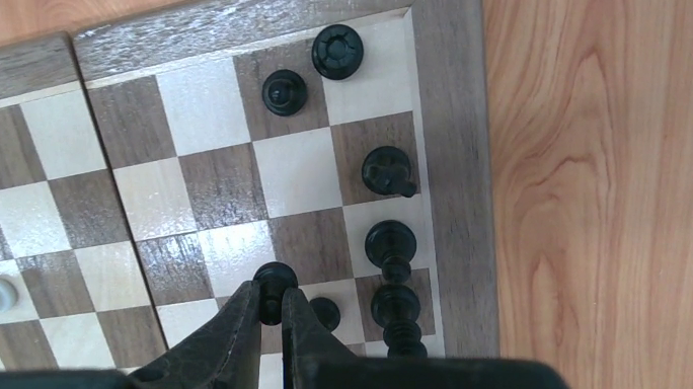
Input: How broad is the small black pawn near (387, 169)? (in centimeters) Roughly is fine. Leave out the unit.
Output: 2
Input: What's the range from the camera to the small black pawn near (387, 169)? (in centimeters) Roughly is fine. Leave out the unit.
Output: 15
